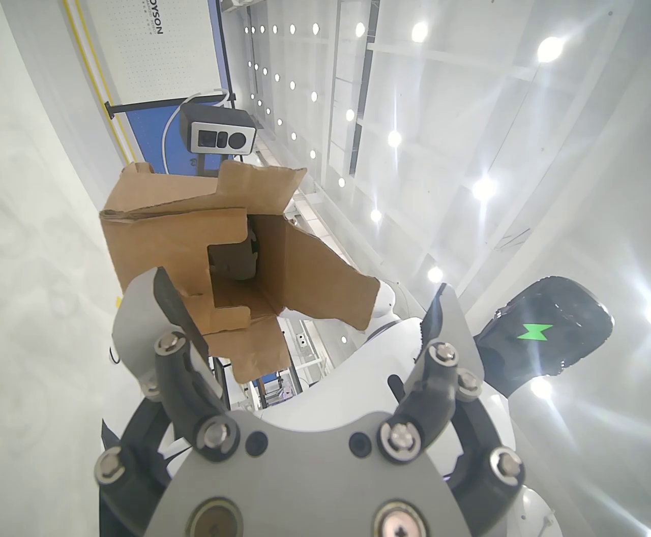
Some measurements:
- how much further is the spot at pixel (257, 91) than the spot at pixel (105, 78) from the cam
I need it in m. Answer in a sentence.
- Along the optical axis, the spot at pixel (257, 91) lies beyond the spot at pixel (105, 78) by 4.91 m.
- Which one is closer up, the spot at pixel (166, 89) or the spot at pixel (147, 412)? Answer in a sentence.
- Comparing the spot at pixel (166, 89) with the spot at pixel (147, 412), the nearer to the camera is the spot at pixel (147, 412).
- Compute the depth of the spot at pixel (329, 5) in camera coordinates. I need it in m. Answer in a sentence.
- The scene depth at the spot at pixel (329, 5) is 4.46 m.
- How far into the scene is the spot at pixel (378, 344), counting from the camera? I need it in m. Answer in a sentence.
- From the lens, the spot at pixel (378, 344) is about 0.48 m away.
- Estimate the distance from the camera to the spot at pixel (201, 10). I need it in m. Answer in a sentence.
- The distance between the lens and the spot at pixel (201, 10) is 1.82 m.
